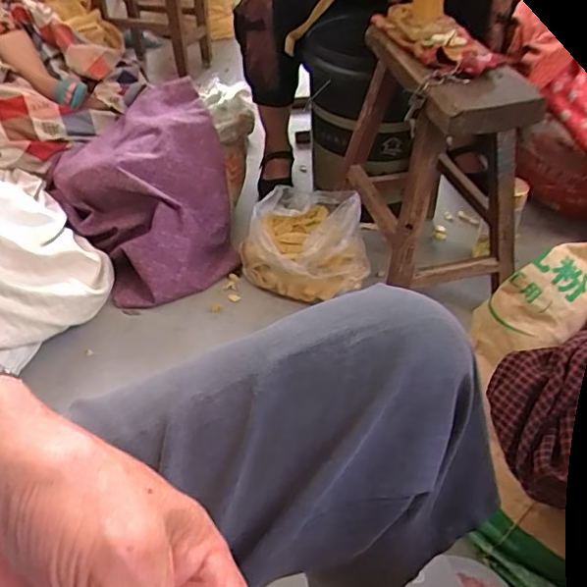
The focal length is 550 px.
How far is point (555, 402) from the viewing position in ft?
1.982

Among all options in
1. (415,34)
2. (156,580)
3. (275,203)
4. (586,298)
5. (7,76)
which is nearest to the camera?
(156,580)

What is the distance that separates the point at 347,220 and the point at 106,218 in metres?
0.503

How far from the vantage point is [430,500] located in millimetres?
412

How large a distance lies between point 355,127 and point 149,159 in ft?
1.385

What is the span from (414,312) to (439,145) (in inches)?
20.33

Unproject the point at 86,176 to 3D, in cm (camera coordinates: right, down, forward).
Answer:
(-42.9, -24.3, 114.2)

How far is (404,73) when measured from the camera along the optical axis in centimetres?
88.7

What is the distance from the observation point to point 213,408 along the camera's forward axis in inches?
12.82

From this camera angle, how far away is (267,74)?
1.229 meters

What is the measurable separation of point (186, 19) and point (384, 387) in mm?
2010

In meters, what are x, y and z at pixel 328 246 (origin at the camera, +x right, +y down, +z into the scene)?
(0.066, -0.089, 1.047)

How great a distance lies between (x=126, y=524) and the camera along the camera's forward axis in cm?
18.0

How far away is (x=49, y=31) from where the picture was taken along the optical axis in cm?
158.8

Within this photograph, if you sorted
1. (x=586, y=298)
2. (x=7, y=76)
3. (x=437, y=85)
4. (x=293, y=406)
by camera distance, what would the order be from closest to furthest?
(x=293, y=406) < (x=586, y=298) < (x=437, y=85) < (x=7, y=76)

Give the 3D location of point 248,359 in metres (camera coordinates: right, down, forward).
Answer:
(-0.028, 0.041, 0.342)

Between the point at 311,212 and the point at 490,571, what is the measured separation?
756 mm

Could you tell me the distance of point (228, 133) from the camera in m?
1.224

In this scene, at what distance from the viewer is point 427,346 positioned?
0.340m

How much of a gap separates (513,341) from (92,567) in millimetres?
614

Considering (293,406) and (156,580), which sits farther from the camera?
(293,406)

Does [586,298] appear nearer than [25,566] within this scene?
No

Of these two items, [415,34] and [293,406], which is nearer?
[293,406]
